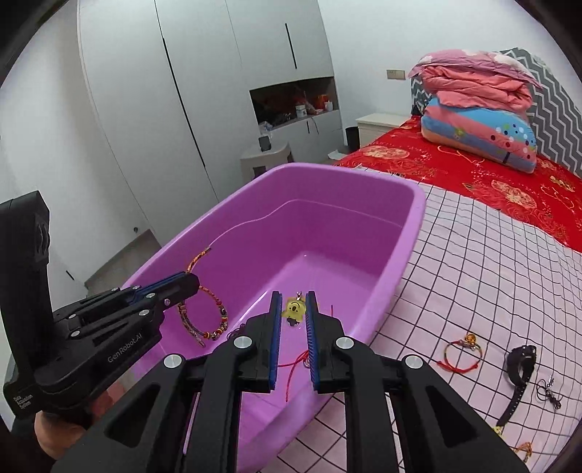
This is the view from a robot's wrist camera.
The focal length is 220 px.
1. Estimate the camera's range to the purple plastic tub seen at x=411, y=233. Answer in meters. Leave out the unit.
0.187
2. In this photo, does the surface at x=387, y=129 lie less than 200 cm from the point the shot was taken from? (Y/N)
Y
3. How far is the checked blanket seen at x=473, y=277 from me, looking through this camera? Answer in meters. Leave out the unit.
0.323
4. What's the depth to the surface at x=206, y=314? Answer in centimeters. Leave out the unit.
32.0
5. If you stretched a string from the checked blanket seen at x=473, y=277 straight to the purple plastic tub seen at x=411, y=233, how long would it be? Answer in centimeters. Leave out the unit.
28.2
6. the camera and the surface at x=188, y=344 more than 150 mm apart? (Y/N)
Y
